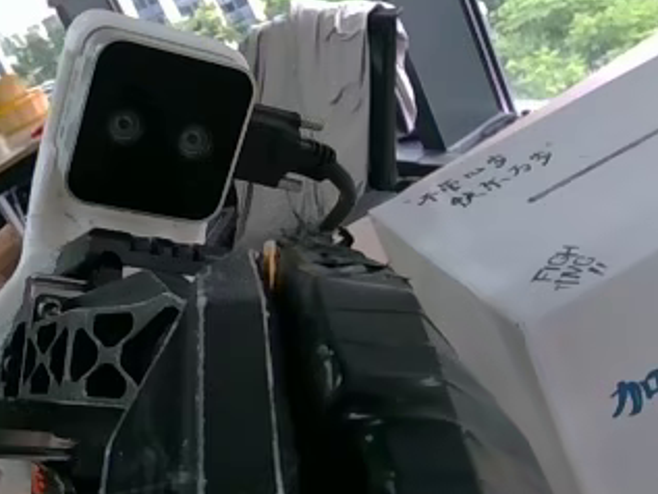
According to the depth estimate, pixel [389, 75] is 1045 mm from the camera.
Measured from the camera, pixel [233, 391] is 66 mm away.
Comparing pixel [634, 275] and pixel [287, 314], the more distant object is pixel [634, 275].
